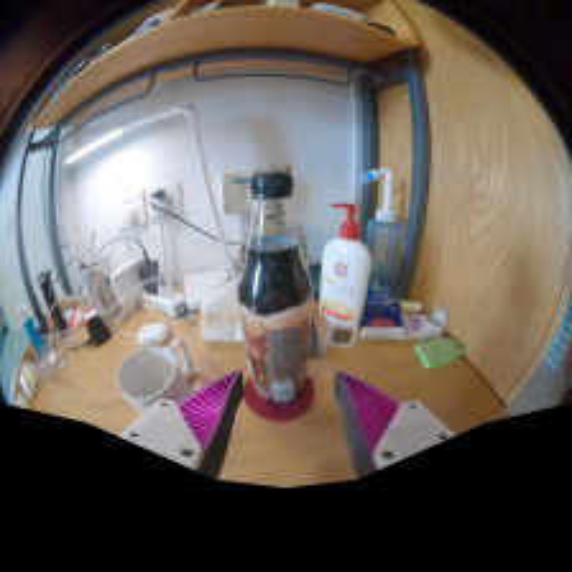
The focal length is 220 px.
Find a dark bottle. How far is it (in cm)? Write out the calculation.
Location: (274, 287)
Opposite edges: (238, 286), (310, 286)
Size in the image = 310 − 238 = 72 px
True size ≈ 5.4 cm
Depth = focal length × true size ÷ size in the image = 220 × 5.4 ÷ 72 = 16.5 cm
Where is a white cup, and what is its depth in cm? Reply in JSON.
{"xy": [151, 374], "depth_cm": 23.3}
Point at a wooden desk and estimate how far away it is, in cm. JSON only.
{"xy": [287, 448], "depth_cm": 19.0}
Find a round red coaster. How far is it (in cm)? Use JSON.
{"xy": [279, 409], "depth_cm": 23.2}
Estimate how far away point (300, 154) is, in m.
0.449
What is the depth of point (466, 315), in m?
0.274
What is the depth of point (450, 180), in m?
0.258
